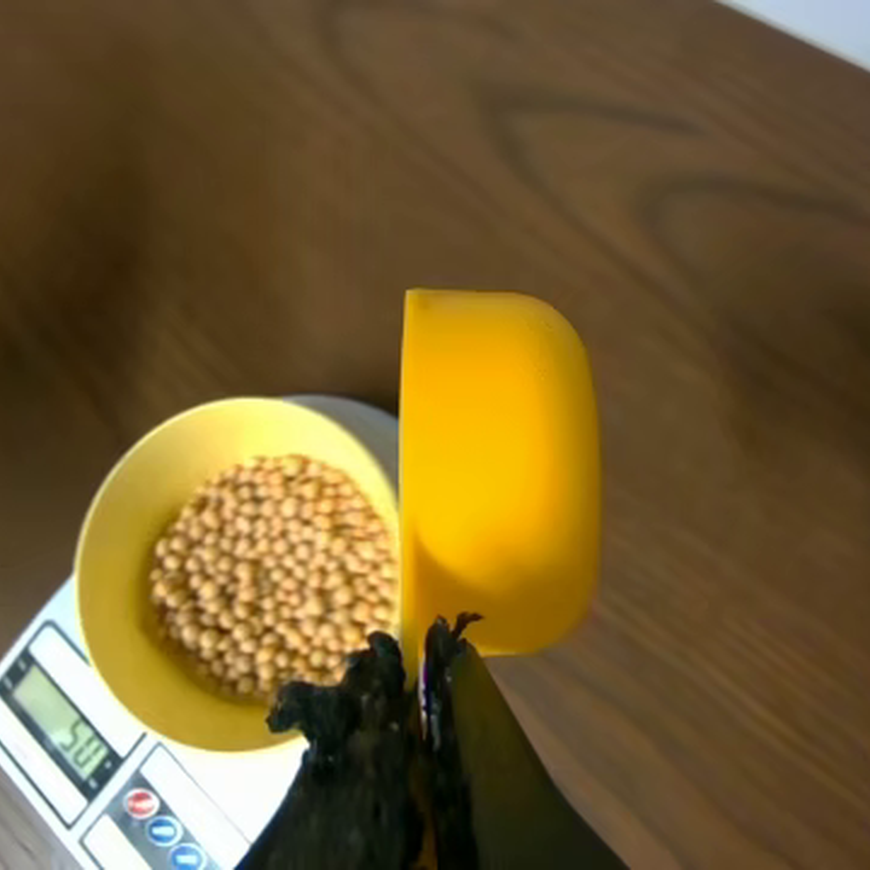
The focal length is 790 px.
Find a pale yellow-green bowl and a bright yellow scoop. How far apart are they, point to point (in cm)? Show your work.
Pale yellow-green bowl: pixel (235, 431), depth ~ 29.0 cm
Bright yellow scoop: pixel (499, 407), depth ~ 11.5 cm
Gap in the image plane ~ 7.3 cm
Depth gap = 29.0 - 11.5 = 17.5 cm
Distance = sqrt(gap in the image plane**2 + depth gap**2) = sqrt(7.3**2 + 17.5**2) = 19.0 cm
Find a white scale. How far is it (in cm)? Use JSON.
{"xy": [160, 805], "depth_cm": 31.1}
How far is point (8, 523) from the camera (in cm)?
37.5
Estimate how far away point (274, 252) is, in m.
0.386
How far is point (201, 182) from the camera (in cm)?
40.4
